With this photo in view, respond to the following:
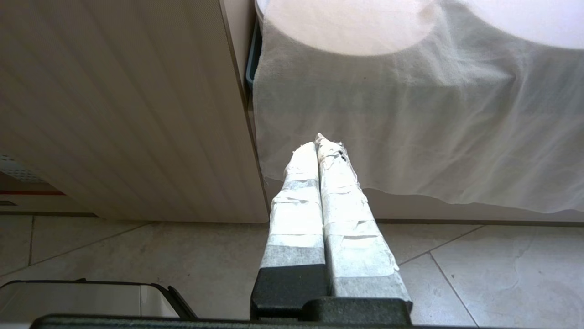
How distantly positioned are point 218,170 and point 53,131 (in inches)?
9.34

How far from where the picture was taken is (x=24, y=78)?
0.323 m

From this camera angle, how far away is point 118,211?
664 millimetres

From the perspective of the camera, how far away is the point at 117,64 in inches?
11.94

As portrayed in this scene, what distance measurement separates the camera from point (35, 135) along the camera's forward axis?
16.48 inches

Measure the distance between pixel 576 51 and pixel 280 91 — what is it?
342mm

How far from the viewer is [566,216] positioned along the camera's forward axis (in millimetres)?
645

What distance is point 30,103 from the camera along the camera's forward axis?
35.9 cm

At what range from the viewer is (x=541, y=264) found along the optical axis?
26.06 inches

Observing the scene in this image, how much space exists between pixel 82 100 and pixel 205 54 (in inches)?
7.09

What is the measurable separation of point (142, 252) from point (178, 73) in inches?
21.97

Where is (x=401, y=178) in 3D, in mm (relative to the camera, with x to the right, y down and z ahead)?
(186, 20, 496)

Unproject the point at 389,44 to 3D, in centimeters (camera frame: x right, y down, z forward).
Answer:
(11.3, -14.2, 33.6)

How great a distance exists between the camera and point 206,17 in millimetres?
259

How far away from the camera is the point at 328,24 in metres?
0.350

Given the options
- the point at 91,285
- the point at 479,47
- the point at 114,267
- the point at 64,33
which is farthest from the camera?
the point at 114,267

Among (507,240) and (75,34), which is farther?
(507,240)

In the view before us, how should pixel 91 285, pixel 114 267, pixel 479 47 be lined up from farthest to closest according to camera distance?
1. pixel 114 267
2. pixel 91 285
3. pixel 479 47

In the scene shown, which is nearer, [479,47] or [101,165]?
[479,47]

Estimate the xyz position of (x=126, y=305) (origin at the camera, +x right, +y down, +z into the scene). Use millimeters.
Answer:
(-241, 200, 418)

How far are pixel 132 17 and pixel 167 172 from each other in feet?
0.954

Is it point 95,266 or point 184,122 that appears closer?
point 184,122

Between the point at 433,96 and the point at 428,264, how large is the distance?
470 mm
